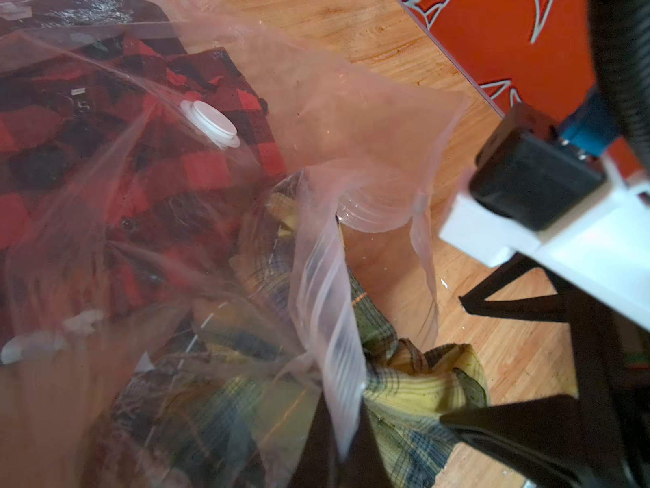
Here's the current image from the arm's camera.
Q: What is the depth value of the white valve cap near [211, 122]?
A: 26.1 cm from the camera.
Q: Out of the spot at pixel [539, 19] and the spot at pixel [643, 113], which one is the farther away?
A: Looks like the spot at pixel [539, 19].
Q: Quick one: depth of the spot at pixel [521, 64]?
A: Depth: 45.1 cm.
